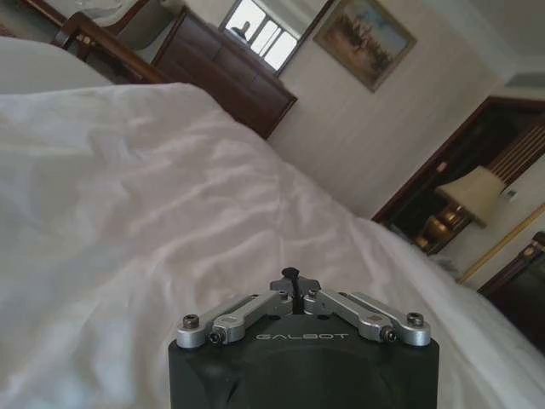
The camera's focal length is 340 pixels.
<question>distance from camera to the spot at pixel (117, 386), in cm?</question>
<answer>Depth: 24.4 centimeters.</answer>
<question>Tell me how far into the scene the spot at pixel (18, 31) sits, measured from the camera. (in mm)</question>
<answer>Around 2278 millimeters.</answer>
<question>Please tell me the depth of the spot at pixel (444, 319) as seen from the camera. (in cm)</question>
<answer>109.2 centimeters from the camera.</answer>
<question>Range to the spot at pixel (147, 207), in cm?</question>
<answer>Maybe 46.7 centimeters.</answer>
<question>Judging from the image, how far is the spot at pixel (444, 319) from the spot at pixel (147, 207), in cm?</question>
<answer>My estimate is 102.9 centimeters.</answer>
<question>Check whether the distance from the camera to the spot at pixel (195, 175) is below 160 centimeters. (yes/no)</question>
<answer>yes</answer>
